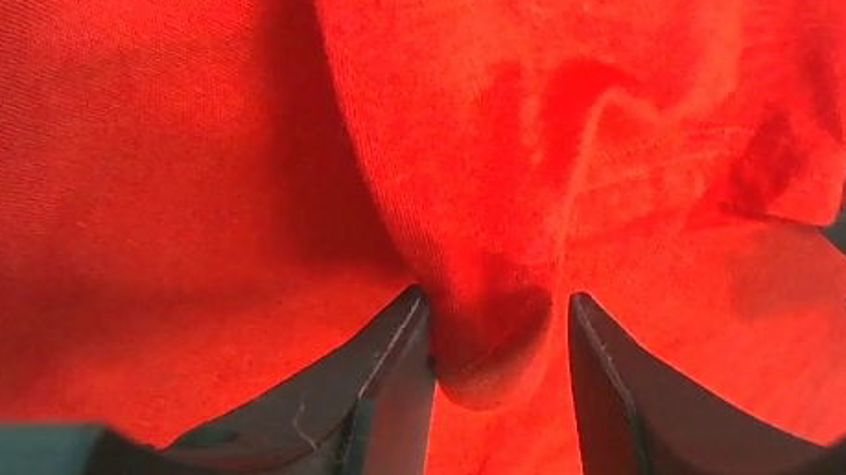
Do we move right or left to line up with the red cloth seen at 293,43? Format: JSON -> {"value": "left"}
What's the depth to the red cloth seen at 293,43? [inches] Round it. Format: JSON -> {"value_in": 5}
